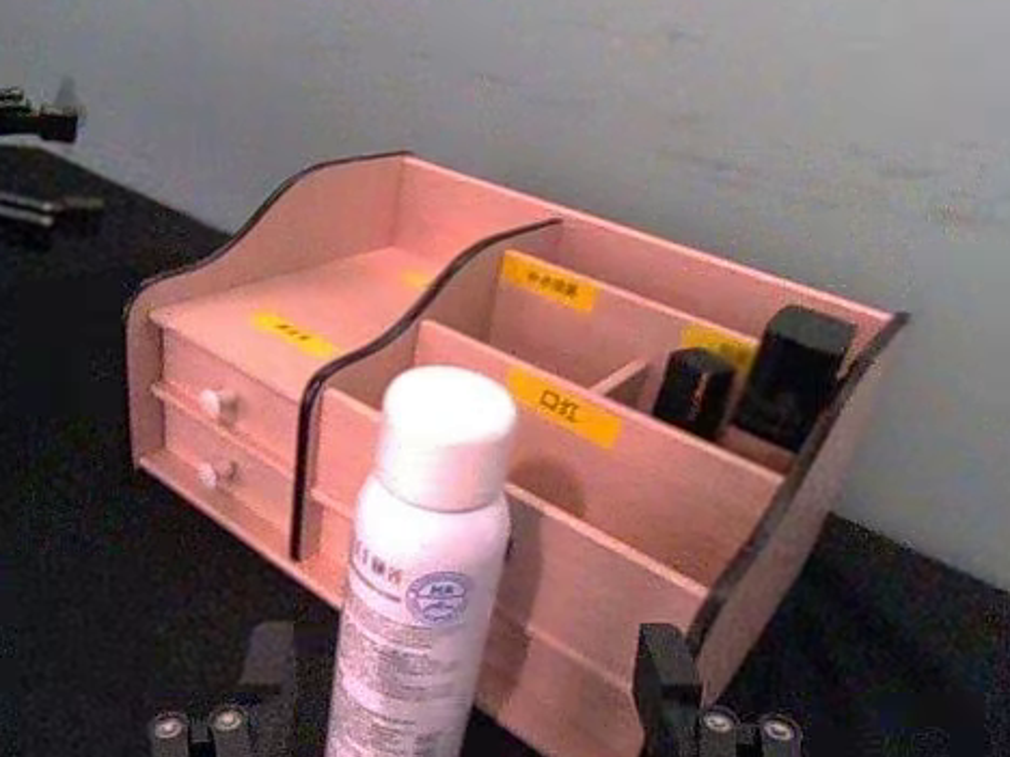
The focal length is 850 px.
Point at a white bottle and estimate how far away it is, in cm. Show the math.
Position in the image: (428, 548)
Opposite edges: (348, 583), (493, 603)
Apparent span = √((493 − 348)² + (603 − 583)²) = 146 px
Physical span ≈ 4.1 cm
Distance from the camera = focal length × physical span / apparent span = 850 × 4.1 / 146 = 23.9 cm
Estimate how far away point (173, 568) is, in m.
0.361
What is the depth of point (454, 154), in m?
0.571
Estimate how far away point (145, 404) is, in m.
0.406
